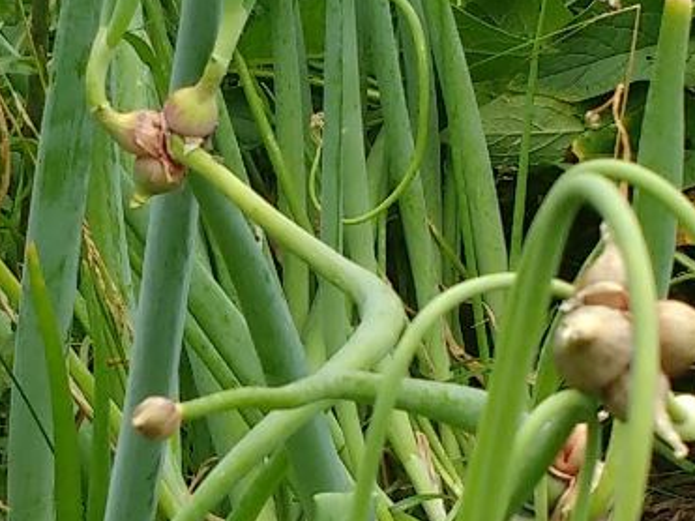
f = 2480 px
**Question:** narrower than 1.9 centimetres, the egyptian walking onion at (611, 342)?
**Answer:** no

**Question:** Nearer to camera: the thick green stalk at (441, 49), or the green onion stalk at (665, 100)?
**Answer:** green onion stalk

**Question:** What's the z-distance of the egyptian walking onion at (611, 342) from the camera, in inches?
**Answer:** 26.2

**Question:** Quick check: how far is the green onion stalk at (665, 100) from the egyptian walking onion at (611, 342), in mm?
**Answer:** 111

